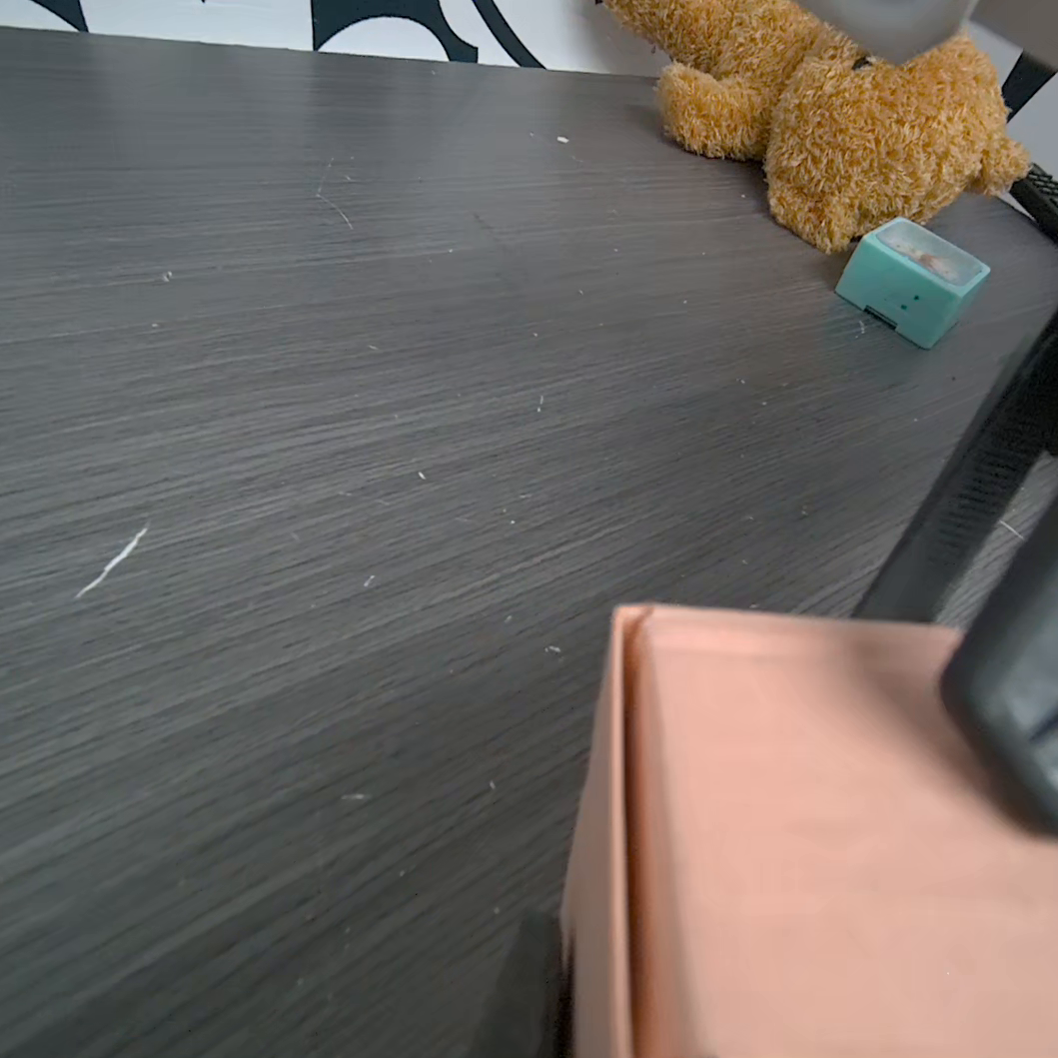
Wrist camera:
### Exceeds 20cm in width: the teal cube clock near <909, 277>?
No.

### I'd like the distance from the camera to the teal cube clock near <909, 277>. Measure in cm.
Around 34.5cm.

